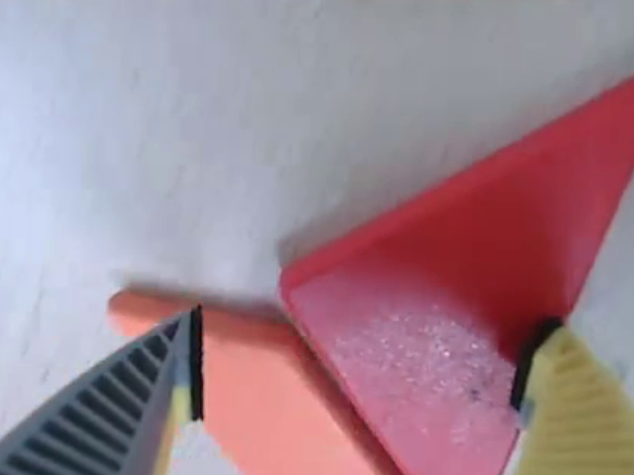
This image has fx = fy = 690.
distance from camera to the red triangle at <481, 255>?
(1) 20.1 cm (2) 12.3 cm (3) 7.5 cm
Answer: (2) 12.3 cm
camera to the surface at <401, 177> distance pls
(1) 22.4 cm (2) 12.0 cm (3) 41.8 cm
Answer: (2) 12.0 cm
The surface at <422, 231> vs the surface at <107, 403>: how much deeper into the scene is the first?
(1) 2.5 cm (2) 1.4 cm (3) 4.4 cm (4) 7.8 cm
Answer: (1) 2.5 cm
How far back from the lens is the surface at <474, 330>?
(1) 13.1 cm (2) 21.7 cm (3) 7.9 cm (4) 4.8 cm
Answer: (1) 13.1 cm
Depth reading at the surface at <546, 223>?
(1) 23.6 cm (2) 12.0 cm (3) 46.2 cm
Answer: (2) 12.0 cm
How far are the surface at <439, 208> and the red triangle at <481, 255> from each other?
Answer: 1.2 cm
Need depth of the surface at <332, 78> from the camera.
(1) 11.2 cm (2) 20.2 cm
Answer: (1) 11.2 cm
